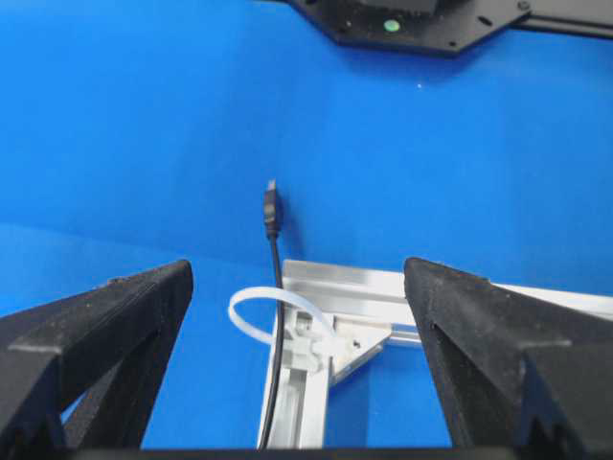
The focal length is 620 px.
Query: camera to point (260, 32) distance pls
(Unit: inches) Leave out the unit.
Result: 16.6
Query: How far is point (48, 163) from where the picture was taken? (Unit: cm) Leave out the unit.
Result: 36.1
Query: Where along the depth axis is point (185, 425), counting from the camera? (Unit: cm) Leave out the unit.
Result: 28.9
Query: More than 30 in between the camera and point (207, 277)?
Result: No
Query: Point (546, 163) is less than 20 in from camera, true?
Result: Yes
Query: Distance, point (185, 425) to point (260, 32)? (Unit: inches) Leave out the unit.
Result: 10.4
